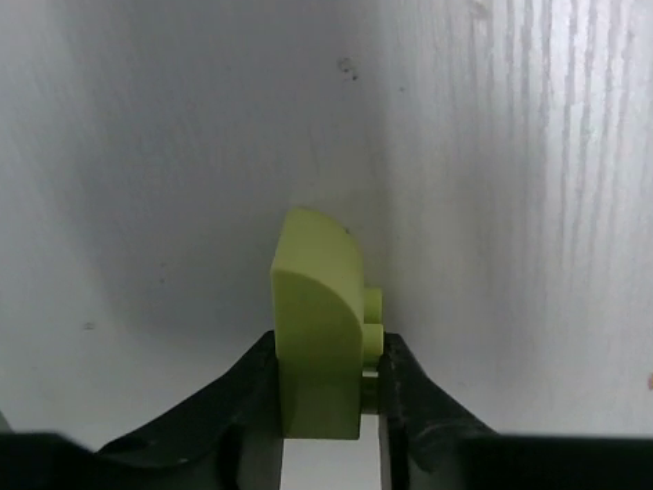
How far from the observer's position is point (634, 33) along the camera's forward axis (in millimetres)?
111

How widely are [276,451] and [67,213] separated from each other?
0.082 metres

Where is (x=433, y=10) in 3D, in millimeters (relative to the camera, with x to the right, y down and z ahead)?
(22, -48, 114)

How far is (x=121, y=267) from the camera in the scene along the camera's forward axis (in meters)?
0.150

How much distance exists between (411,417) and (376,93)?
0.234 ft

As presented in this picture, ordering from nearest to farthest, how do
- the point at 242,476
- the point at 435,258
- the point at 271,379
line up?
the point at 242,476 < the point at 271,379 < the point at 435,258

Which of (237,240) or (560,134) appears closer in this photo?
(560,134)

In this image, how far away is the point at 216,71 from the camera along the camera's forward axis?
12.4 centimetres

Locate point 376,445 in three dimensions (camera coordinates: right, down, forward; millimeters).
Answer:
(16, 64, 171)

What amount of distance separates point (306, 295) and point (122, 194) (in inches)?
2.27

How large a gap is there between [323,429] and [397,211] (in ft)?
0.186

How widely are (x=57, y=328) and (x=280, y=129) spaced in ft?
0.303

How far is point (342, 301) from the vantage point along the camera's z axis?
11.7 cm

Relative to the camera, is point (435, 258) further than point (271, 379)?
Yes

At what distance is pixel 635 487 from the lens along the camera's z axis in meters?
0.029

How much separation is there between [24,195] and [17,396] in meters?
0.074

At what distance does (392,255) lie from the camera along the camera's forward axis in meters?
0.139

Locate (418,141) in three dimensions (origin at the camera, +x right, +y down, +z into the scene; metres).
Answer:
(0.021, -0.024, 0.126)

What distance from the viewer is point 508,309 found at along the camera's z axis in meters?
0.143

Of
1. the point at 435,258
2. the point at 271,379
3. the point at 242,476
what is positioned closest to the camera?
the point at 242,476

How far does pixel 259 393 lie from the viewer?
3.96 inches

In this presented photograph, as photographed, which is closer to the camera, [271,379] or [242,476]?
[242,476]

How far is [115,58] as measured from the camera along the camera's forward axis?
12.5 centimetres
